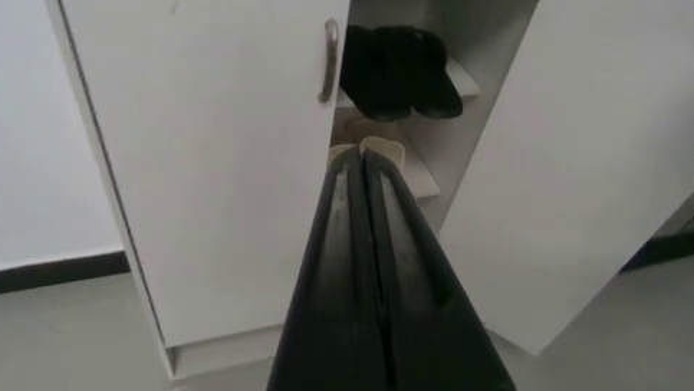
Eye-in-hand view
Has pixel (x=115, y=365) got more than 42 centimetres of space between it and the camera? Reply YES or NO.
YES.
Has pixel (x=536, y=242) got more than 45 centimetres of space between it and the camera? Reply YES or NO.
YES.
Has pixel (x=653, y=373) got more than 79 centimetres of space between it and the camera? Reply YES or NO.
YES.
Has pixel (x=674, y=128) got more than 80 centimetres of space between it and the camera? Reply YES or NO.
NO.
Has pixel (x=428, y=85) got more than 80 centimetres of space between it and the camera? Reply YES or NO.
NO.
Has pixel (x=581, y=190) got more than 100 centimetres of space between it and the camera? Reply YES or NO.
NO.
